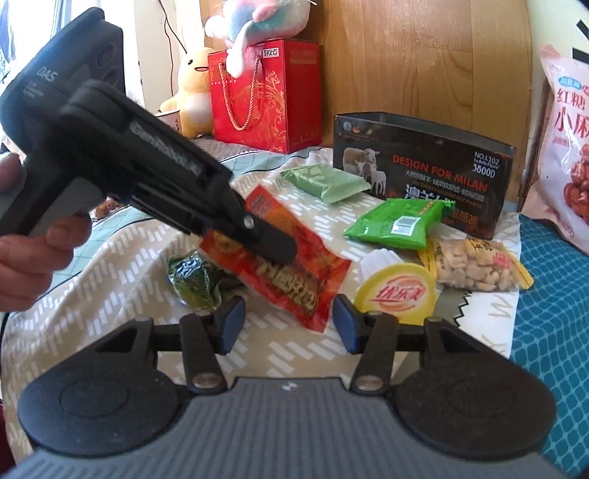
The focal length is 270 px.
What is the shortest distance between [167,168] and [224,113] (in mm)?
464

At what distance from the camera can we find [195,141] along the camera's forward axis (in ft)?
1.767

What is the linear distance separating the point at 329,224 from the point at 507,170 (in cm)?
17.3

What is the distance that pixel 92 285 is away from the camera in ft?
0.582

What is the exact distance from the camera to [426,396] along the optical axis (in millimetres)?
46

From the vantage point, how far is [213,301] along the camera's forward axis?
167 mm

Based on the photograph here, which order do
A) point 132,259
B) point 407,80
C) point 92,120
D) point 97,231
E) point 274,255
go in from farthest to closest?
point 407,80
point 97,231
point 132,259
point 274,255
point 92,120

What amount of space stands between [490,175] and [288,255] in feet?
0.621

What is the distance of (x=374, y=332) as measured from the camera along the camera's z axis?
7.9 centimetres

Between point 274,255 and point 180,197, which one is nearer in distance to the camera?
point 180,197

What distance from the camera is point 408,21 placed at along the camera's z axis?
0.918 ft

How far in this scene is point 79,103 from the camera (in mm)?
73

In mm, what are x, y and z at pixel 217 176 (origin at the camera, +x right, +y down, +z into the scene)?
(-29, -25, 109)

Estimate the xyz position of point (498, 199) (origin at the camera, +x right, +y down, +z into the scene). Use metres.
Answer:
(0.187, -0.032, 0.189)

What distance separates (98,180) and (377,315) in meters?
0.142

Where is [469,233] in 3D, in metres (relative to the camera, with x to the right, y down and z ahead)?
(0.173, -0.003, 0.219)

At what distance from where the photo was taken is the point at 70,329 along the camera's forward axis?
14.5cm

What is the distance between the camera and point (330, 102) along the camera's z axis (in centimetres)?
46.1

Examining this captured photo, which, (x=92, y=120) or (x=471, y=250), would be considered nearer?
(x=92, y=120)

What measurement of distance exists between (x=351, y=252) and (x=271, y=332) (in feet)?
0.299

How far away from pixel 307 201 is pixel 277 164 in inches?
5.22

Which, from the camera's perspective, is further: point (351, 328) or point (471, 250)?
point (471, 250)

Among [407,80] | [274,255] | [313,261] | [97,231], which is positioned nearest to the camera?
[274,255]
